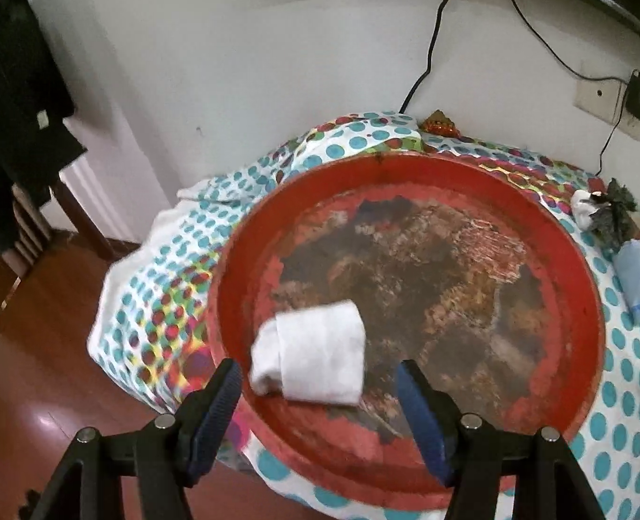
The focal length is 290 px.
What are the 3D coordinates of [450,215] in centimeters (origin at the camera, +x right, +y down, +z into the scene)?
(13.6, -4.9, 28.0)

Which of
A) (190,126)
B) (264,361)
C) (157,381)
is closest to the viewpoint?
(264,361)

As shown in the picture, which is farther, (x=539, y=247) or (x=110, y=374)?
(x=110, y=374)

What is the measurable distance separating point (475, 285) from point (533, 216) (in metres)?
0.108

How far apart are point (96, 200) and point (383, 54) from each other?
1.239 metres

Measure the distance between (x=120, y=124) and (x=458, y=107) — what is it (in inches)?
32.72

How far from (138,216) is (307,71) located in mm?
876

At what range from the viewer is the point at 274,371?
0.149 metres

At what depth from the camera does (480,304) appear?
208 millimetres

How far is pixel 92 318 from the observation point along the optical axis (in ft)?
3.279

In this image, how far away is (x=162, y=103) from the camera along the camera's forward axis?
53.8cm

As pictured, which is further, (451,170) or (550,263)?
(451,170)

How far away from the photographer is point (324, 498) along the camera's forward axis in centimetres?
13.1

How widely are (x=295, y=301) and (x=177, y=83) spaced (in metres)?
0.572

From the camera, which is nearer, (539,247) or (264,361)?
(264,361)

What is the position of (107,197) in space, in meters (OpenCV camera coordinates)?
(-0.864, -0.276, 0.933)

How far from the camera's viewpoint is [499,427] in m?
0.143

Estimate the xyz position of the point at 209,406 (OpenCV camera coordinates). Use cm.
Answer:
(-3.5, 4.5, 7.8)

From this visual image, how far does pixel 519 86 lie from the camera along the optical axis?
305mm

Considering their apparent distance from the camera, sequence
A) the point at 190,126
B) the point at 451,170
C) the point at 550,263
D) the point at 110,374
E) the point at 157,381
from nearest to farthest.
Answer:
the point at 550,263 < the point at 451,170 < the point at 157,381 < the point at 110,374 < the point at 190,126

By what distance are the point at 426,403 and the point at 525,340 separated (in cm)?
16.5

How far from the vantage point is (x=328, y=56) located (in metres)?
0.388

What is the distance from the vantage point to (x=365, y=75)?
39.8cm
